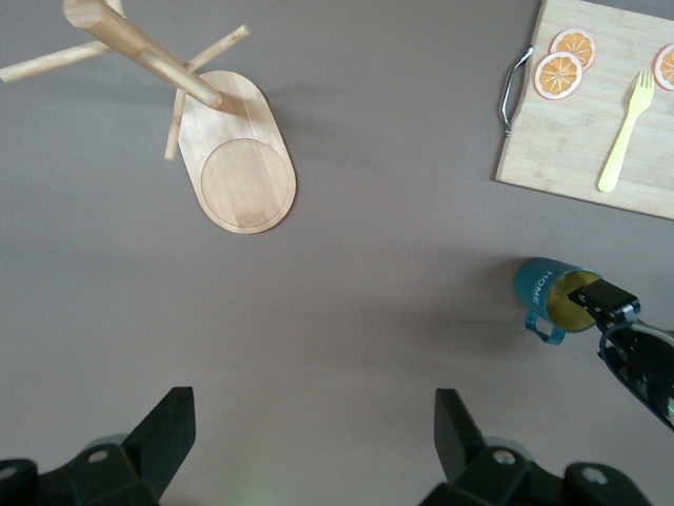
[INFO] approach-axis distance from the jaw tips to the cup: 351 mm
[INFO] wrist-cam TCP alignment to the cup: 270 mm to the right, 1 mm up
